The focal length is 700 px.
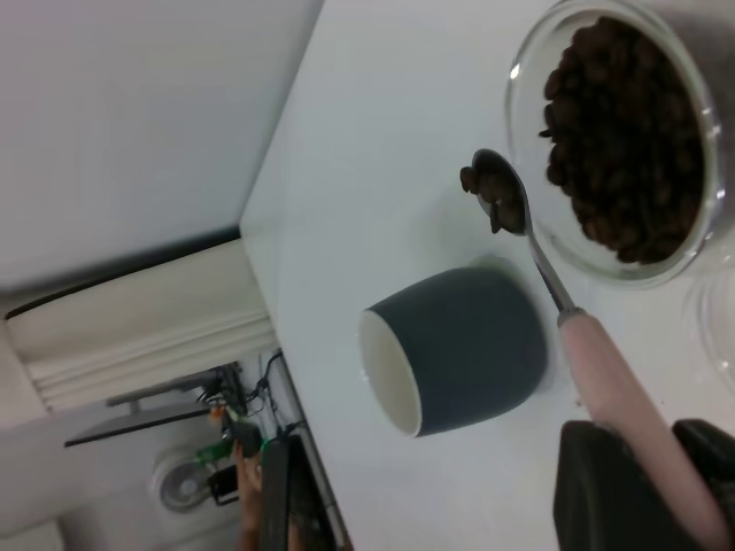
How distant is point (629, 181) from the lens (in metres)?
0.216

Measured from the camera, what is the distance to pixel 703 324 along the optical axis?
29.7 cm

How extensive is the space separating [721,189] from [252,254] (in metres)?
0.854

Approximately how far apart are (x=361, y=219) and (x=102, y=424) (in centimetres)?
174.8

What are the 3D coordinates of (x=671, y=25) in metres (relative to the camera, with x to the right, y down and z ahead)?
(0.081, -0.067, 0.185)

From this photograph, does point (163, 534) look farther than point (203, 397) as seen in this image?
Yes

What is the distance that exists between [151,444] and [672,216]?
271.3cm

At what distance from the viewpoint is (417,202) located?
19.41 inches

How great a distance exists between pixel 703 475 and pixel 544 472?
1.160ft

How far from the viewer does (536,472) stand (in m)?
0.459

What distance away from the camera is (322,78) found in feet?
1.904

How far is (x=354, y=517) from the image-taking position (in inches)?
36.70

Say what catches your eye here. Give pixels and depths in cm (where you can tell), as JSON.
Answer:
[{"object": "clear coffee cup", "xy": [620, 138]}, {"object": "grey cup", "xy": [471, 343], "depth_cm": 37.7}, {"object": "pink spoon", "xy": [616, 386], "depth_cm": 12.2}]

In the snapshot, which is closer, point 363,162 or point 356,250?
point 363,162

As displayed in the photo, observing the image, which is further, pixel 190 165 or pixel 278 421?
pixel 278 421

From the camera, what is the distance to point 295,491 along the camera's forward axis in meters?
1.439

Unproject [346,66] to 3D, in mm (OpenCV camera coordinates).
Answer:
(-12, -164, 532)

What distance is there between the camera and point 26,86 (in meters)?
0.523
